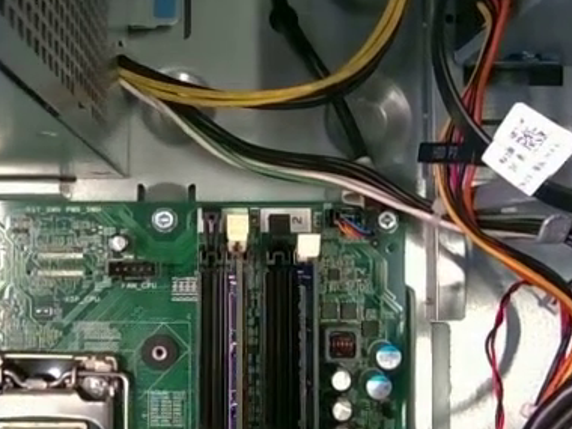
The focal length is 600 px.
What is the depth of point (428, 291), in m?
0.203
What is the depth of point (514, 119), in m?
0.112
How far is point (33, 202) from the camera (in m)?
0.198
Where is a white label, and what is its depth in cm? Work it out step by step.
Pixel: (532, 146)
Endpoints: (499, 129), (559, 169)
Size in the image = sqrt((559 - 499)**2 + (169 - 129)**2) = 72 px
Actual size ~ 1.3 cm
Distance from the camera = focal length * actual size / size in the image = 600 * 1.3 / 72 = 10.8 cm
